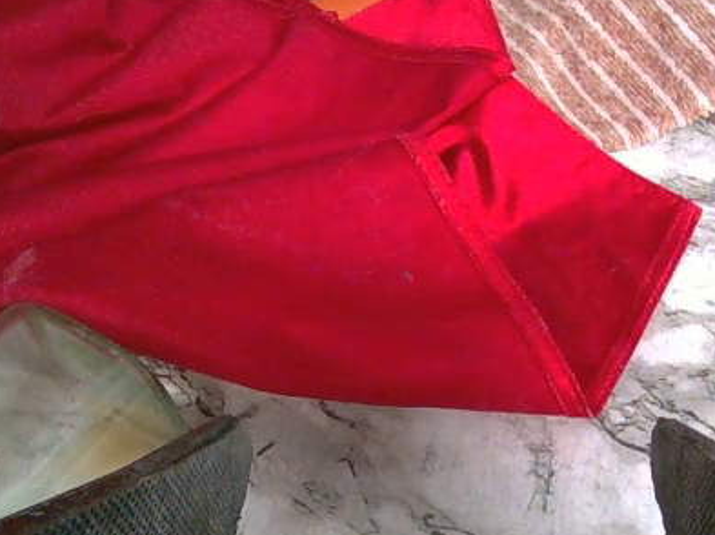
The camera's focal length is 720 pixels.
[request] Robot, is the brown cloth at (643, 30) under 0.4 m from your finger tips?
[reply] Yes.
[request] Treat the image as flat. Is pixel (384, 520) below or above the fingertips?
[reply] Below.
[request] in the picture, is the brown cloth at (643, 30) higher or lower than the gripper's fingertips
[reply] Higher.
